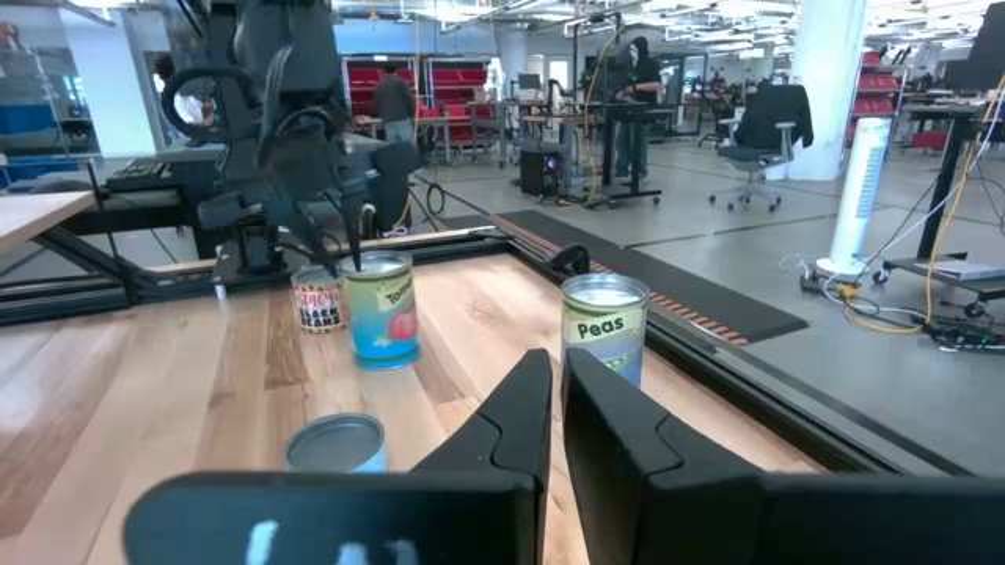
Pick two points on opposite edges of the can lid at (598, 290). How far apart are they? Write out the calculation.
Real size ≈ 6.7 cm
Edge pixels: (562, 290), (647, 290)
Apparent size = 647 − 562 = 85 px
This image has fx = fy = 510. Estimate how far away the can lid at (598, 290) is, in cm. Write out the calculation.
Distance = focal length × real size / apparent size = 510 × 6.7 / 85 = 40.2 cm
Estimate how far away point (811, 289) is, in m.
2.801
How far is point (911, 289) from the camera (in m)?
2.735
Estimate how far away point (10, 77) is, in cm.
389.5
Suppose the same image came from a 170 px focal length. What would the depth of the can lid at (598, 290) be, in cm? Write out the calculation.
Distance = focal length × real size / apparent size = 170 × 6.7 / 85 = 13.4 cm
